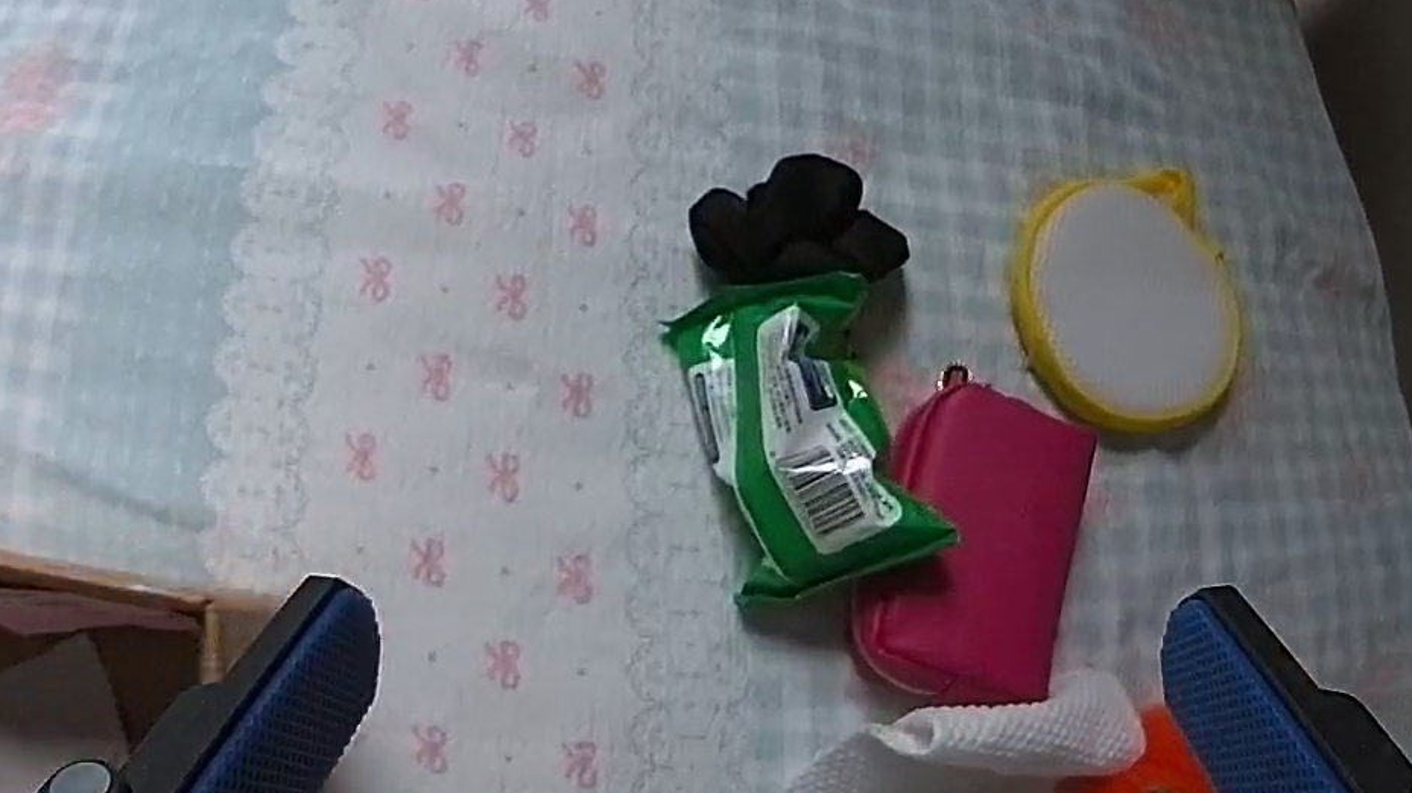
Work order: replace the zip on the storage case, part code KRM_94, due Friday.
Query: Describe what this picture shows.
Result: Two gripper jaws reach over a checked cloth with bows on it, where a green packet, a pink pouch, a black bundle of fabric and a round yellow-edged item are lying.
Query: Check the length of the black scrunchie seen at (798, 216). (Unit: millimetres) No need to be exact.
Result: 67 millimeters
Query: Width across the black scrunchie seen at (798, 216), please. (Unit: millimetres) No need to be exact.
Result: 42 millimeters
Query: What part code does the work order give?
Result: KRM_94
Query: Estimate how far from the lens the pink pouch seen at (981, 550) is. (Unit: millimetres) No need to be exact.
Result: 288 millimeters
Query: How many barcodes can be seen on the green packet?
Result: One
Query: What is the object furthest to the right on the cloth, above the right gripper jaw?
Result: A round white disc with yellow edging
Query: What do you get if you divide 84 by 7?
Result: Dividing 84 by 7 gives 12.
